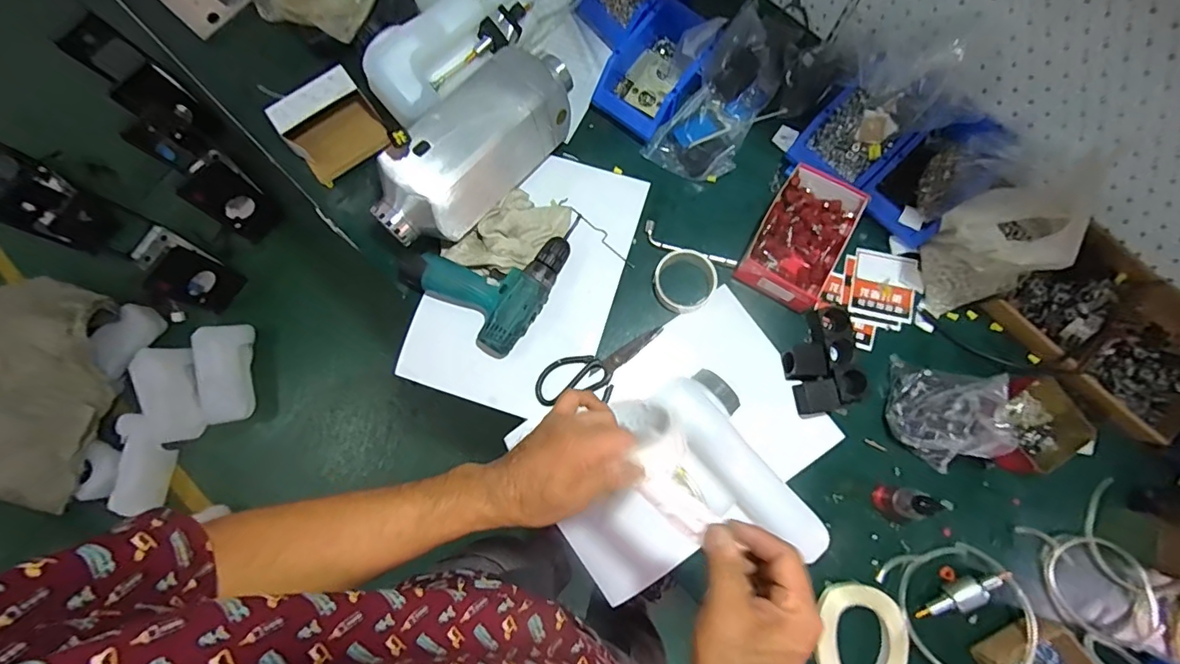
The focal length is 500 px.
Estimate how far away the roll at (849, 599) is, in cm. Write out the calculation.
Edge pixels: (815, 649), (909, 649)
Actual span ≈ 12.0 cm
Apparent span = 909 − 815 = 94 px
Distance from the camera = focal length × actual span / apparent span = 500 × 12.0 / 94 = 63.8 cm
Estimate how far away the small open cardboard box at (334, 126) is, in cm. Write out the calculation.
Edge pixels: (300, 87), (357, 165)
Actual span ≈ 14.8 cm
Apparent span = √((357 − 300)² + (165 − 87)²) = 97 px
Distance from the camera = focal length × actual span / apparent span = 500 × 14.8 / 97 = 76.3 cm
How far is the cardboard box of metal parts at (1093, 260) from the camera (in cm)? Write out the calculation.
Edge pixels: (1000, 299), (1158, 446)
Actual span ≈ 29.5 cm
Apparent span = √((1158 − 1000)² + (446 − 299)²) = 216 px
Distance from the camera = focal length × actual span / apparent span = 500 × 29.5 / 216 = 68.3 cm
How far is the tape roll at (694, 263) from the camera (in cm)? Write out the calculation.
Edge pixels: (651, 281), (719, 281)
Actual span ≈ 9.8 cm
Apparent span = 719 − 651 = 68 px
Distance from the camera = focal length × actual span / apparent span = 500 × 9.8 / 68 = 72.1 cm
